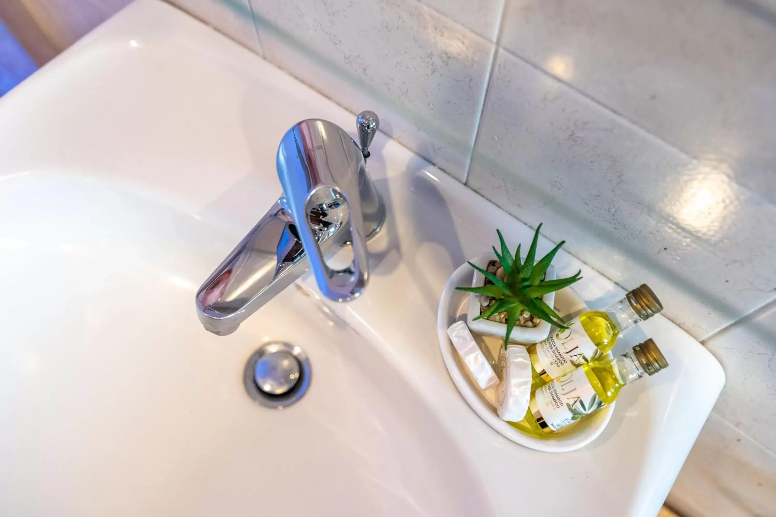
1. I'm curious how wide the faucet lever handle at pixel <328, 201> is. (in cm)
4.7
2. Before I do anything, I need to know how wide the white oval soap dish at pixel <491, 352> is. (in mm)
120
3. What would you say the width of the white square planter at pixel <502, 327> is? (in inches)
2.2
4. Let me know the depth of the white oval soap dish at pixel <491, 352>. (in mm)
442
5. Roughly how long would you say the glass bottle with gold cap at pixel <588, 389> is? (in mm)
90
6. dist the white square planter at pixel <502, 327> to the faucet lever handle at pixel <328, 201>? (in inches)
4.9
